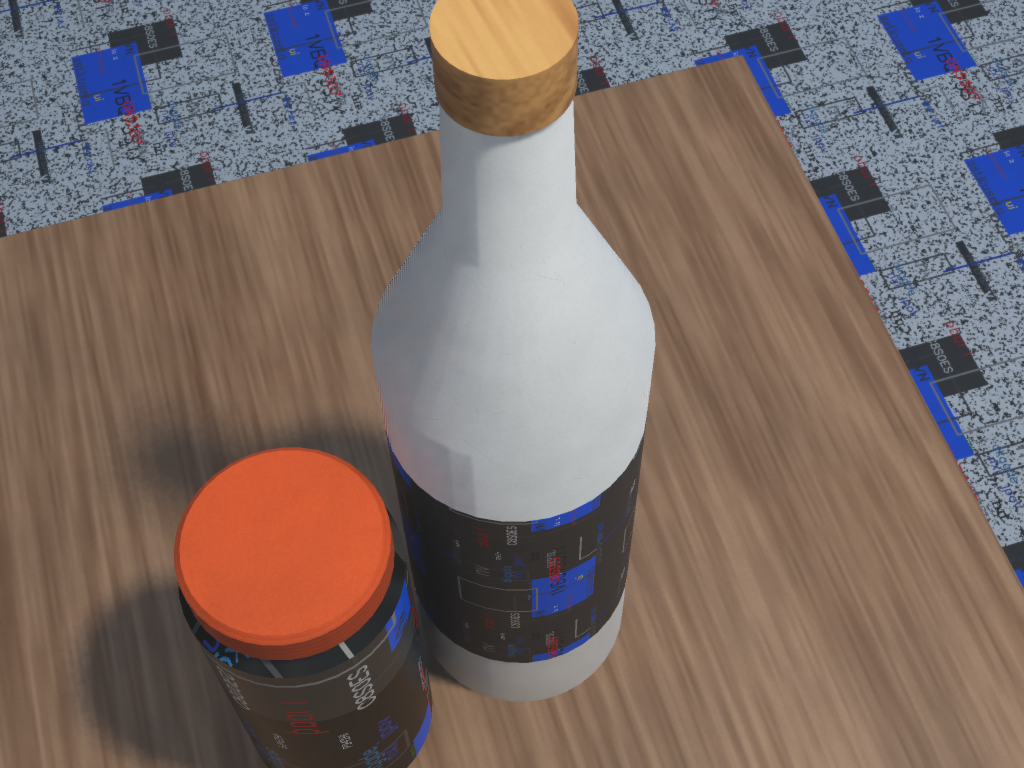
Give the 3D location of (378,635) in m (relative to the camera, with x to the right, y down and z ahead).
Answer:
(-0.037, 0.070, 0.413)

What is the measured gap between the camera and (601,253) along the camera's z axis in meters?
0.364

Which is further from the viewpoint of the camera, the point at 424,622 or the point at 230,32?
the point at 230,32

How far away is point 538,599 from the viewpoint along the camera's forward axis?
455 millimetres

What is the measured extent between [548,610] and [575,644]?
0.041m

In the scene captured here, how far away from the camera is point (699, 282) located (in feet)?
2.062

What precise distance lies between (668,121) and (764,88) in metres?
1.048

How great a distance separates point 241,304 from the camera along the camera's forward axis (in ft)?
2.055

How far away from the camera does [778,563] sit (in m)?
0.561

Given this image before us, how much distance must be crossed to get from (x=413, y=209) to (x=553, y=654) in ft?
0.768

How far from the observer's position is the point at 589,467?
15.40 inches

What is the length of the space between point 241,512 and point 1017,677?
0.296 meters

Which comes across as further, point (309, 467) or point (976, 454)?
point (976, 454)

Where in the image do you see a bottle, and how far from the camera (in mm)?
[514, 370], 359 mm

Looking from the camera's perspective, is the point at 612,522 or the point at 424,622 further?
the point at 424,622

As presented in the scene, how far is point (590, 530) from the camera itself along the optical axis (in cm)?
42.6

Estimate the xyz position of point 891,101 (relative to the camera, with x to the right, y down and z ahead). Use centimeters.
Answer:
(42.8, -31.8, 166.4)

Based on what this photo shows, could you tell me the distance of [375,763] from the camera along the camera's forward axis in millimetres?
490
